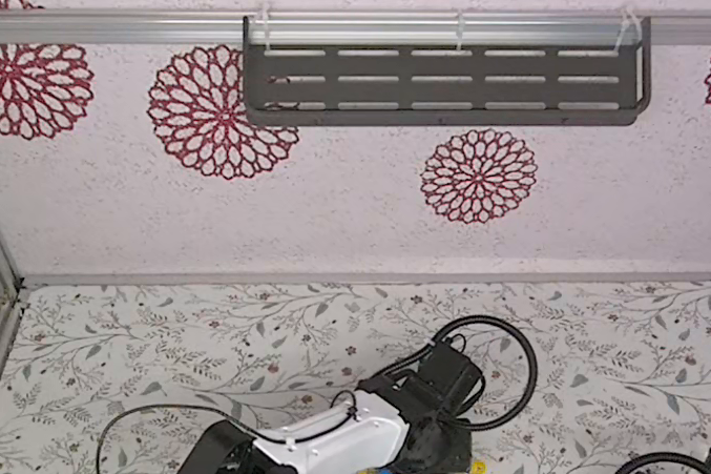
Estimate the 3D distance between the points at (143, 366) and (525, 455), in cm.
55.2
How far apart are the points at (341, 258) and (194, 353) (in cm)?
28.8
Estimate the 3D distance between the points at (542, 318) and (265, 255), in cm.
44.6
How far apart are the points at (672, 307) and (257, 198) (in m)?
0.660
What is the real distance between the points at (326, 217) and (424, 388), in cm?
45.3
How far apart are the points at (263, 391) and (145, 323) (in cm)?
22.9
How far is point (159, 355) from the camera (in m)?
1.147
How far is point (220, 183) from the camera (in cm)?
114.5
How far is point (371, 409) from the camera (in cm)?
73.6
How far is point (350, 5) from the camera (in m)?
0.944
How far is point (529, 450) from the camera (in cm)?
104.3
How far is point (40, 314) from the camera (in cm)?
119.6
